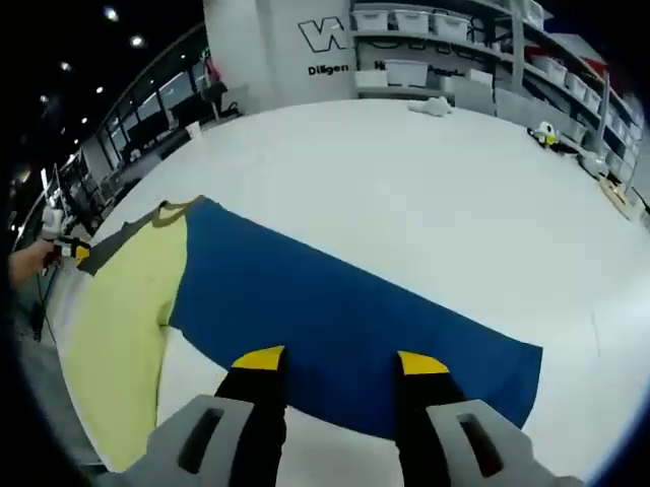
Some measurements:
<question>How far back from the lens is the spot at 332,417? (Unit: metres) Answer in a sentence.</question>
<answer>The depth at the spot at 332,417 is 0.105 m.</answer>
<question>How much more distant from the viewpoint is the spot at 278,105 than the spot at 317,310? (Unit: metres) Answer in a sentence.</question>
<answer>Compared with the spot at 317,310, the spot at 278,105 is farther from the lens by 1.880 m.</answer>
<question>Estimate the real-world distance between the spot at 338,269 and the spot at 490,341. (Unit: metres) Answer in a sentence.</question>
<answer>Measured in 3D, the distance from the spot at 338,269 to the spot at 490,341 is 0.136 m.</answer>
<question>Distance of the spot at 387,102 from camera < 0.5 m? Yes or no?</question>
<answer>No</answer>
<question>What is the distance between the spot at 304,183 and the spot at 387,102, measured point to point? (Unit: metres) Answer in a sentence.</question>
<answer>distance from the spot at 304,183 to the spot at 387,102 is roughly 0.645 m</answer>
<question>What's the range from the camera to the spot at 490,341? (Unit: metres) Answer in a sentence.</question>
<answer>From where the picture was taken, the spot at 490,341 is about 0.119 m away.</answer>
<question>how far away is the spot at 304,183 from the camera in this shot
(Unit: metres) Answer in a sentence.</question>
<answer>The camera sees the spot at 304,183 at a depth of 0.281 m.</answer>
